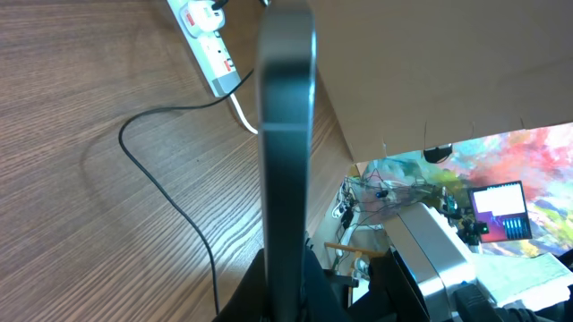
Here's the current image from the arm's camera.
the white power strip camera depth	0.483 m.
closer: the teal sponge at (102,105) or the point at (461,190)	Not in the image.
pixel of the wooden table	(72,206)
